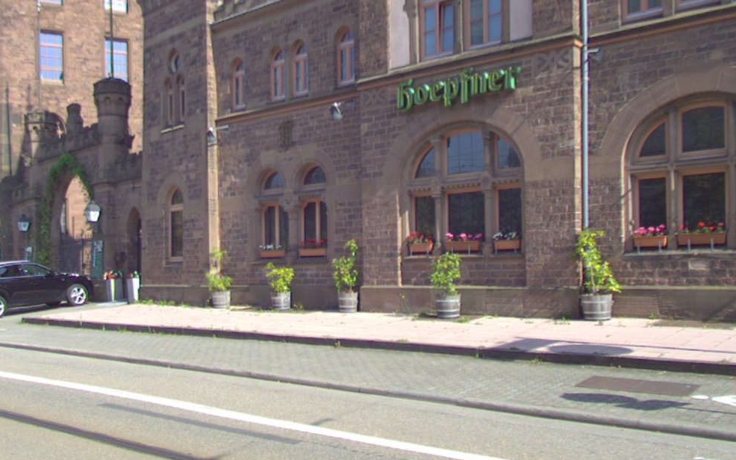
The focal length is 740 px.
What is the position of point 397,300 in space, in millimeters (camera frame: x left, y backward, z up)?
(-640, -16638, -1534)

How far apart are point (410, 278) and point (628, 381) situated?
24.5 ft

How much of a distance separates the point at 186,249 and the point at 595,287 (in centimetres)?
1180

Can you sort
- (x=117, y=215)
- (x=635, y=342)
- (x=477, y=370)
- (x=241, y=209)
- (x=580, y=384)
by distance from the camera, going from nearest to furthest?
1. (x=580, y=384)
2. (x=477, y=370)
3. (x=635, y=342)
4. (x=241, y=209)
5. (x=117, y=215)

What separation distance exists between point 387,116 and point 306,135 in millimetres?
2818

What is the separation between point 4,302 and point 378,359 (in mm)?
15020

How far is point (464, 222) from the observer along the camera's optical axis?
642 inches

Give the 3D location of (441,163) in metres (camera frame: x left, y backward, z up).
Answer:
(-1.56, -16.43, 1.38)

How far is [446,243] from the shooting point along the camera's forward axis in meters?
16.3

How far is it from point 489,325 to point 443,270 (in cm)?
175

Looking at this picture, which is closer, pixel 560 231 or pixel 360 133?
pixel 560 231

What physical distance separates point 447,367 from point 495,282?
4.82 meters

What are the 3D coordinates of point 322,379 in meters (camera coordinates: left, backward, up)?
(0.63, -10.24, -2.02)

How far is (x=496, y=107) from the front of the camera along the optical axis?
50.6 ft

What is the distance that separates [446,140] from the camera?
1648 cm

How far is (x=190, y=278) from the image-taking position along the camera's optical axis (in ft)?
69.3

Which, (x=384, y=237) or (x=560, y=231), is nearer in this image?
(x=560, y=231)

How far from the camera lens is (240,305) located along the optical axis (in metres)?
20.1

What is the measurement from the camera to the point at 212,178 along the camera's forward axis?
20.8 m

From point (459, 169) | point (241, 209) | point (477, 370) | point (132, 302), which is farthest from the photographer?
point (132, 302)

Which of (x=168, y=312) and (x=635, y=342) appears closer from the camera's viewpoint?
(x=635, y=342)

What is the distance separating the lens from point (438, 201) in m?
19.1

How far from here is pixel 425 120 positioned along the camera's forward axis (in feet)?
53.8
